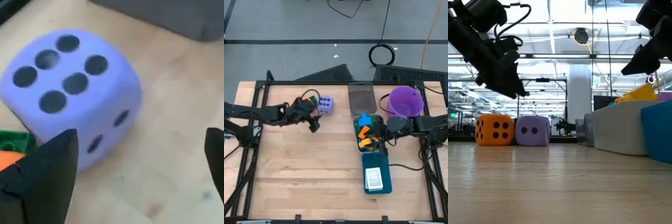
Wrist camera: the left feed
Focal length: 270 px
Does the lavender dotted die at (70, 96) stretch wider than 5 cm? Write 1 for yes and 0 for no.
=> 1
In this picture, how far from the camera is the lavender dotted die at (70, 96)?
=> Somewhere near 17.6 cm.
